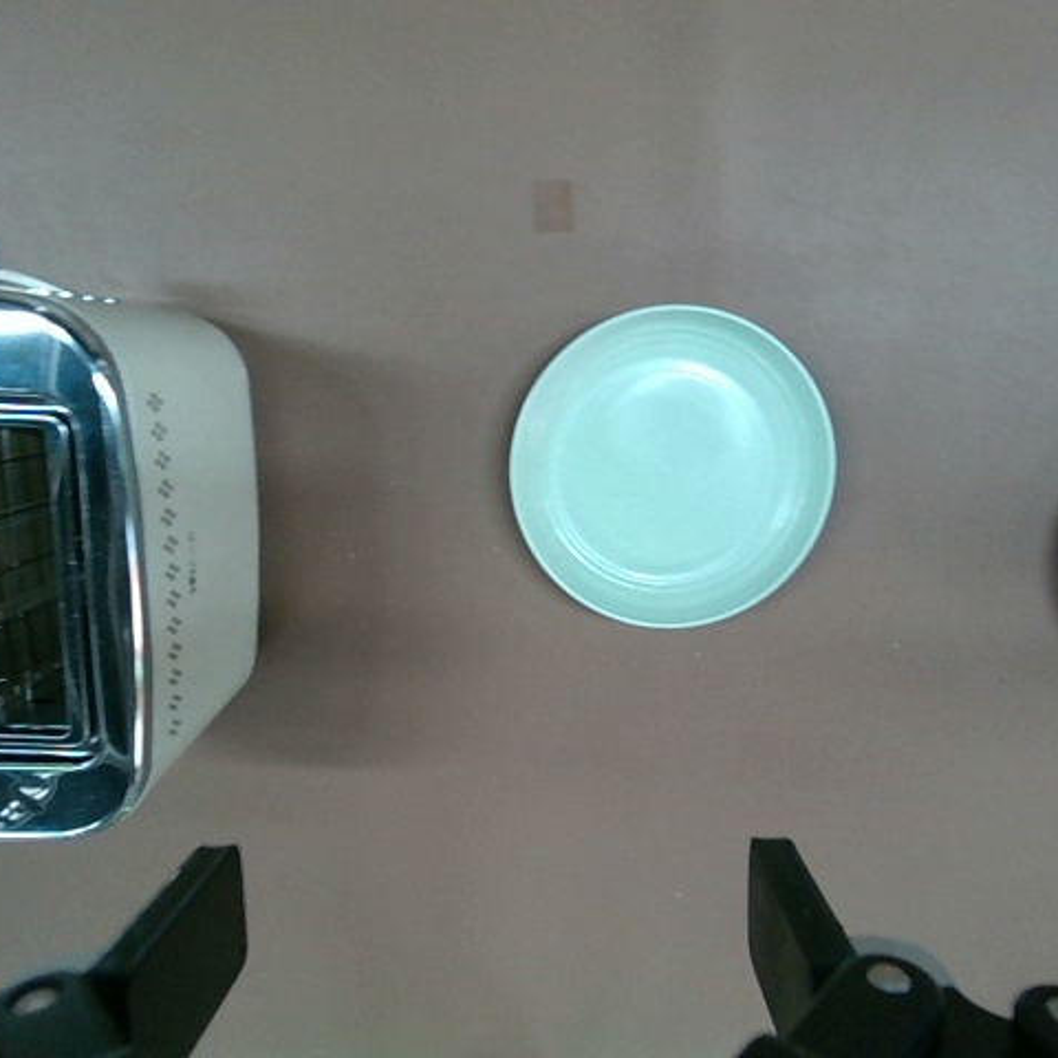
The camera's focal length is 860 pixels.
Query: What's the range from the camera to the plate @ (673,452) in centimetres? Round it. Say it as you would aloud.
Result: Fifty-four centimetres.
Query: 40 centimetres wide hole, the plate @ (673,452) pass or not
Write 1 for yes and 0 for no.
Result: 1
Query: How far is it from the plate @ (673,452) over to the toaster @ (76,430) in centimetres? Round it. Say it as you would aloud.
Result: Thirty-three centimetres.
